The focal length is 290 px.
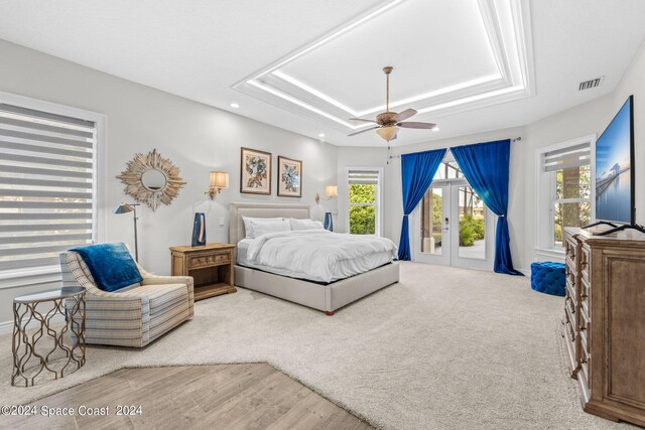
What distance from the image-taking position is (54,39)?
9.29 ft

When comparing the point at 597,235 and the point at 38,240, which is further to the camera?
the point at 38,240

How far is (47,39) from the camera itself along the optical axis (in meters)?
2.83

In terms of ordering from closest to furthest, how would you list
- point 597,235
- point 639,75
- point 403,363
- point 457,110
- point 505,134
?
1. point 597,235
2. point 403,363
3. point 639,75
4. point 457,110
5. point 505,134

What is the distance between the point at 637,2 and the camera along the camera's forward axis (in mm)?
2199

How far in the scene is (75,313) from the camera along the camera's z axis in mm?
2320

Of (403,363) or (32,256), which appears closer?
(403,363)

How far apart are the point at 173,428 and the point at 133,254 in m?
2.73

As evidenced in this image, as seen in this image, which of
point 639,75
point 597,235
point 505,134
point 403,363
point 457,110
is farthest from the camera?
point 505,134

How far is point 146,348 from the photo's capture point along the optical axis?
2451 millimetres

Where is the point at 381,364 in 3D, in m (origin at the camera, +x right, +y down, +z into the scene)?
(0.46, 1.17, 2.24)

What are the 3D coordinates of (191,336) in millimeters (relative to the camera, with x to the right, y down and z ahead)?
(-1230, 1149, 2703)

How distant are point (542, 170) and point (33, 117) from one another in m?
7.17

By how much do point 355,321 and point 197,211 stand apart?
2.91m

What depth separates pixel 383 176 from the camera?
721cm

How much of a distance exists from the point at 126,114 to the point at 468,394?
4606 millimetres

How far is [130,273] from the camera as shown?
287cm

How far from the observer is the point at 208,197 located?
456 cm

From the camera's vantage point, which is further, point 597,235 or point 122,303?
point 122,303

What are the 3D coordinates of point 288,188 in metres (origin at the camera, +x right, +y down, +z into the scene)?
(-0.69, -0.53, 5.83)

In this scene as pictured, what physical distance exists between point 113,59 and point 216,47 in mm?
1248

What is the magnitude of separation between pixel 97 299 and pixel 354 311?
252 centimetres

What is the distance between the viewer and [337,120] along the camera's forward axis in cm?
537
